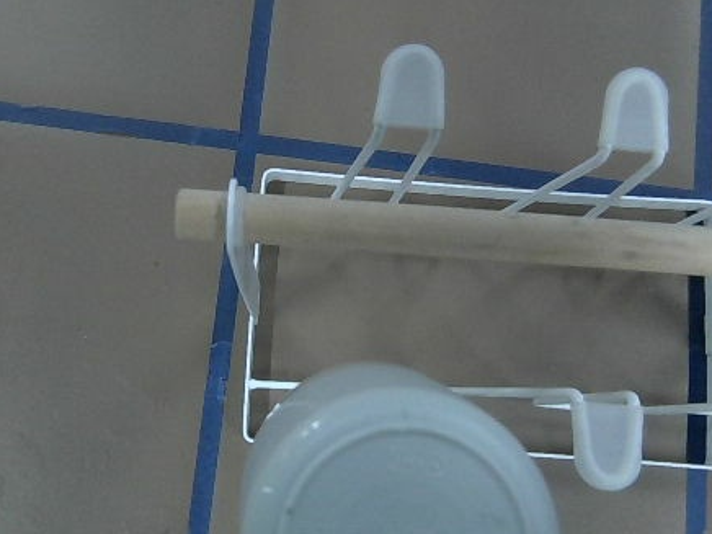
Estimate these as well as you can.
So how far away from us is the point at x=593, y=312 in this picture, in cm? 37.5 centimetres
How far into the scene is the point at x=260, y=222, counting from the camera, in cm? 19.7 centimetres
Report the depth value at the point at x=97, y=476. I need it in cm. 34.4 centimetres
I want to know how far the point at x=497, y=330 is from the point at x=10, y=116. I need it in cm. 26.1 centimetres
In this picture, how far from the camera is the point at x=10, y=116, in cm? 37.5 centimetres
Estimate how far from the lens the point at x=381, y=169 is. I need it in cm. 38.4 centimetres
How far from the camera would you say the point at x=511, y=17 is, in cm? 40.5 centimetres
